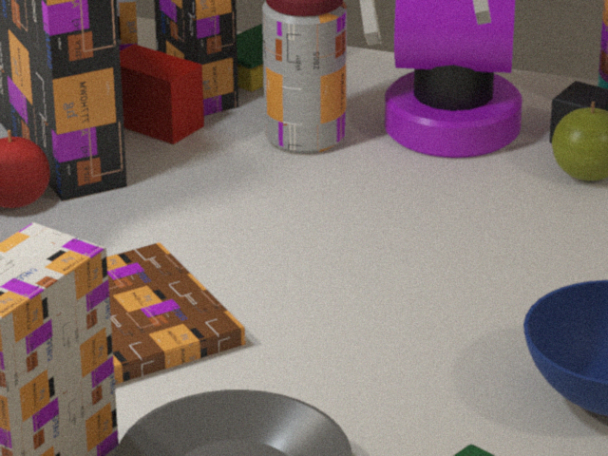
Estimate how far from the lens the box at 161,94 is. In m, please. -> about 1.8 m
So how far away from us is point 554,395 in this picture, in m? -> about 1.4 m
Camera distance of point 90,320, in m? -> about 1.3 m
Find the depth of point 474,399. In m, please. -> about 1.4 m
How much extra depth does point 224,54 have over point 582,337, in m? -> about 0.3 m
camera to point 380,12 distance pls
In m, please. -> about 4.2 m
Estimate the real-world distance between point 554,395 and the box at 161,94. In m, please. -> about 0.5 m
